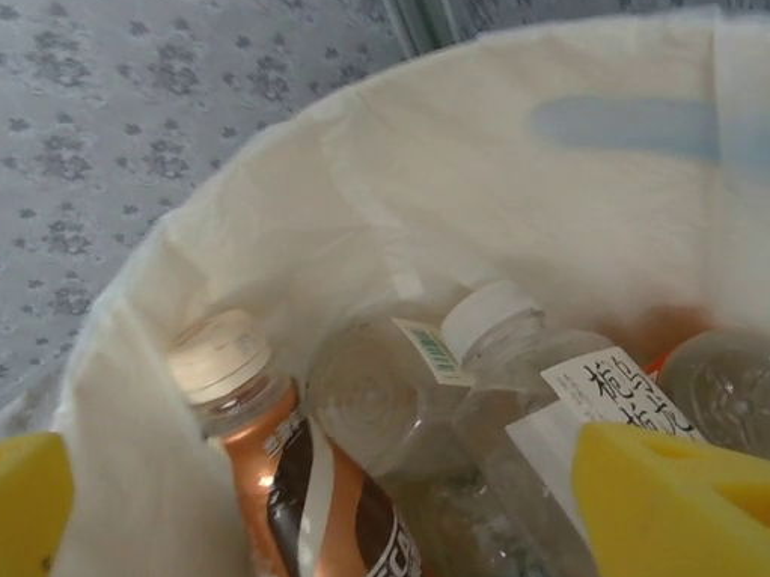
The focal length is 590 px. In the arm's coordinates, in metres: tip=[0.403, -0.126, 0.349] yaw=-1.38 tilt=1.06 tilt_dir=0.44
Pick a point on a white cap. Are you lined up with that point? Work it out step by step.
White cap: pixel (220, 351)
Where the gripper would land if lowered vertically: (502, 537)
Offset right in the image ≈ -0.062 m
Offset up in the image ≈ 0.049 m
Image right, in the arm's axes = (cos(yaw), sin(yaw)) = (cos(-1.38), sin(-1.38)) = (0.190, -0.982)
Image up, in the arm's axes = (-sin(yaw), cos(yaw)) = (0.982, 0.190)
Move = offset right × image right + offset up × image up = -0.062 × (0.190, -0.982) + 0.049 × (0.982, 0.190) = (0.036, 0.070) m
New position = tip + move = (0.403, -0.126) + (0.036, 0.070) = (0.439, -0.056) m
Length of the move = √(0.036² + 0.070²) = 0.079 m
Lined up (within 0.02 m)? 0.079 ≥ 0.02, so no
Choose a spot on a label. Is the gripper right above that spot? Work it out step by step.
Label: pixel (425, 336)
Where the gripper would land if lowered vertically: (502, 537)
Offset right in the image ≈ -0.015 m
Offset up in the image ≈ 0.076 m
Image right, in the arm's axes = (cos(yaw), sin(yaw)) = (cos(-1.38), sin(-1.38)) = (0.190, -0.982)
Image up, in the arm's axes = (-sin(yaw), cos(yaw)) = (0.982, 0.190)
Move = offset right × image right + offset up × image up = -0.015 × (0.190, -0.982) + 0.076 × (0.982, 0.190) = (0.072, 0.029) m
New position = tip + move = (0.403, -0.126) + (0.072, 0.029) = (0.475, -0.097) m
Length of the move = √(0.072² + 0.029²) = 0.078 m
Lined up (within 0.02 m)? 0.078 ≥ 0.02, so no
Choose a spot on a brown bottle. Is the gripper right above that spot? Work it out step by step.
Brown bottle: pixel (329, 534)
Where the gripper would land if lowered vertically: (502, 537)
Offset right in the image ≈ -0.044 m
Offset up in the image ≈ -0.002 m
Image right, in the arm's axes = (cos(yaw), sin(yaw)) = (cos(-1.38), sin(-1.38)) = (0.190, -0.982)
Image up, in the arm's axes = (-sin(yaw), cos(yaw)) = (0.982, 0.190)
Move = offset right × image right + offset up × image up = -0.044 × (0.190, -0.982) + (-0.002) × (0.982, 0.190) = (-0.010, 0.043) m
New position = tip + move = (0.403, -0.126) + (-0.010, 0.043) = (0.393, -0.083) m
Length of the move = √((-0.010)² + 0.043²) = 0.044 m
Lined up (within 0.02 m)? 0.044 ≥ 0.02, so no
